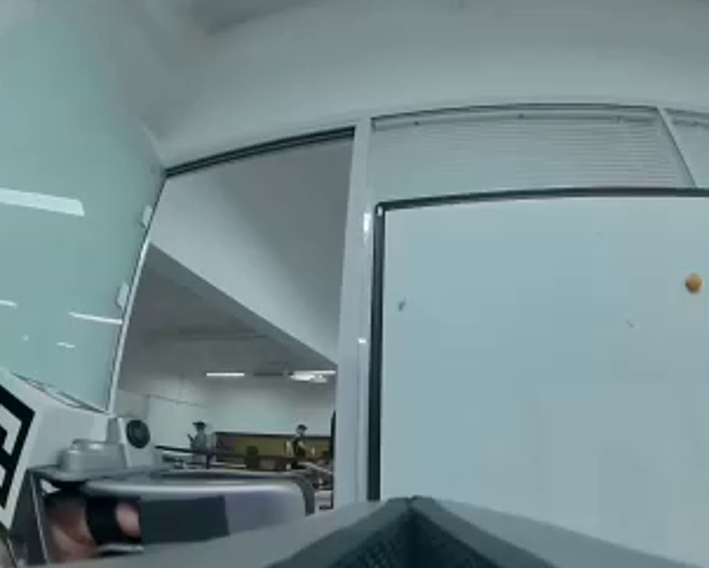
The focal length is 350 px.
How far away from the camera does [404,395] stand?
52.6 cm

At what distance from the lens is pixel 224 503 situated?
5.38 inches

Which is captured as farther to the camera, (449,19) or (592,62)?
(449,19)

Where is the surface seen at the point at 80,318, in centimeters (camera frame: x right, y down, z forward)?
(-95.2, 9.6, 110.2)

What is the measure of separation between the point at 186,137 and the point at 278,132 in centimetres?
50.9

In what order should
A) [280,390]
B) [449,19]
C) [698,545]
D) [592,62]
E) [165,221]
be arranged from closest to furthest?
1. [698,545]
2. [592,62]
3. [449,19]
4. [165,221]
5. [280,390]

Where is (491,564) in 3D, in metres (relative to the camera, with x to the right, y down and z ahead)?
(0.028, 0.061, 0.059)

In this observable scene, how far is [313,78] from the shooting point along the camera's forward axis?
1.473 m

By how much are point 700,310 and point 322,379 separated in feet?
10.159

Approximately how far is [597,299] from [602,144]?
2.832 ft

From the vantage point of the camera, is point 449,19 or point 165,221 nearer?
point 449,19

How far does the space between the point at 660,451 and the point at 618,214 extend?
413mm

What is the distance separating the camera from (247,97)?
1.545 metres

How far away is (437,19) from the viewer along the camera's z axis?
1474 millimetres

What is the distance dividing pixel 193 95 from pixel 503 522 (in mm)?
2132

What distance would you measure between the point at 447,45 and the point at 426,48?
3.57 inches

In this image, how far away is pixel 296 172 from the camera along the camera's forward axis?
79.46 inches

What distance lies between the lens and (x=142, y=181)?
137.2cm

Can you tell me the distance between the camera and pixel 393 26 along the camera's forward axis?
1.523 meters

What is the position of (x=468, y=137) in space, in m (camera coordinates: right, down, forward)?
(0.383, -0.520, 1.160)

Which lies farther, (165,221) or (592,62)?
(165,221)

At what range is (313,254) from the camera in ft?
8.708

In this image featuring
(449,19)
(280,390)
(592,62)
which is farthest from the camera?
(280,390)
